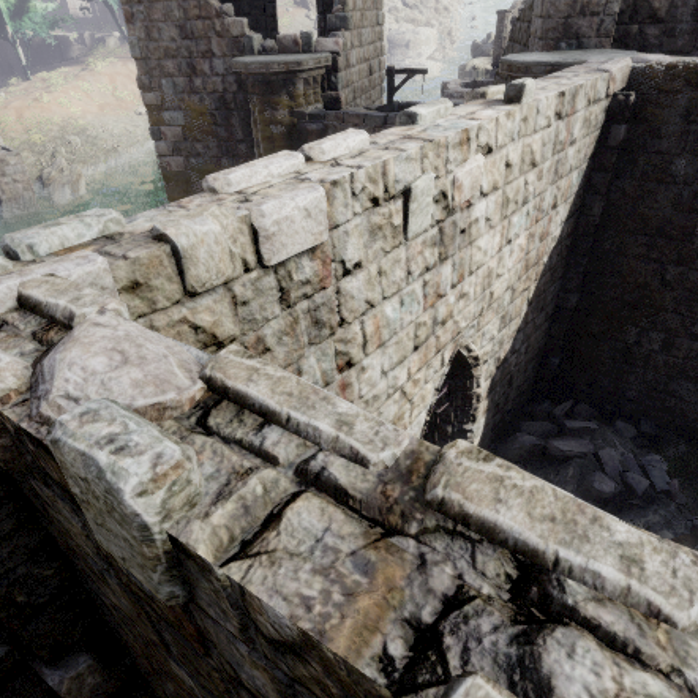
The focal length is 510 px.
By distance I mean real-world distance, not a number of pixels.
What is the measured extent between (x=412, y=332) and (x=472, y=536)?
167 inches

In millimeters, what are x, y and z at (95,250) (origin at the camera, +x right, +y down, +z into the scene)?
(-1397, -529, 2813)

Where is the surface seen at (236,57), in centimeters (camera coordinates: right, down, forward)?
(-295, -744, 1393)

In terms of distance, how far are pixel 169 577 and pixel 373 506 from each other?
21.5 inches

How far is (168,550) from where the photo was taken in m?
1.15

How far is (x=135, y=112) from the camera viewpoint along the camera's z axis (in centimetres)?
4592

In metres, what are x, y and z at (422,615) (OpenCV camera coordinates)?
(0.14, 0.51, 0.92)

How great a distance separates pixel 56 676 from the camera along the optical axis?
2476mm

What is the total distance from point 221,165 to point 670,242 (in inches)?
485

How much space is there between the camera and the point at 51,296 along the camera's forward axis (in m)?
2.09

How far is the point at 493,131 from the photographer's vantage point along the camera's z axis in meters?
5.46

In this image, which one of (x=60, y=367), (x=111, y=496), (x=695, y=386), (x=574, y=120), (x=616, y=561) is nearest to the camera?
(x=616, y=561)

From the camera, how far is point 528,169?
6.43m

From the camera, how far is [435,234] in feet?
16.6

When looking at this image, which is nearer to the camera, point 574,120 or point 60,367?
point 60,367

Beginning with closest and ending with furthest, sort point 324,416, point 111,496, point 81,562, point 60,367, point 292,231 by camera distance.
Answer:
1. point 111,496
2. point 324,416
3. point 60,367
4. point 81,562
5. point 292,231

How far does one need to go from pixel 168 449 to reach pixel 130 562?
1.38 ft

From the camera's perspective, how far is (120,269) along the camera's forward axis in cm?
262

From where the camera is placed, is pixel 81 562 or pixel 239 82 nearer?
pixel 81 562

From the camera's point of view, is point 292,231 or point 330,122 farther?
point 330,122

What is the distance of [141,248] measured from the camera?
2768 millimetres

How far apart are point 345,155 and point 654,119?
6.46 metres

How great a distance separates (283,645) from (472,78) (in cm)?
5700
